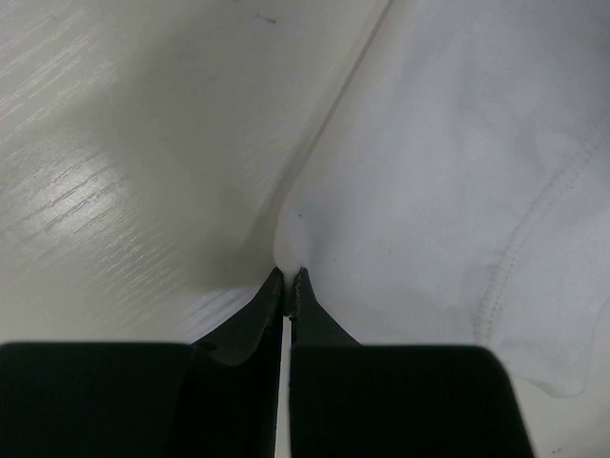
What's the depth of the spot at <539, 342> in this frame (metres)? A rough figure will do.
0.20 metres

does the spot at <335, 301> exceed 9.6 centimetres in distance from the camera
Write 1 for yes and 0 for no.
1

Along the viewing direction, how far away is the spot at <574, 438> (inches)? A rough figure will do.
10 inches

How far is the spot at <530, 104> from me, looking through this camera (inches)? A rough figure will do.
6 inches

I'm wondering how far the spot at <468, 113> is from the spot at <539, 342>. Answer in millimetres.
137 millimetres

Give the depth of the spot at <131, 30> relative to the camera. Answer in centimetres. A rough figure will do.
11 centimetres

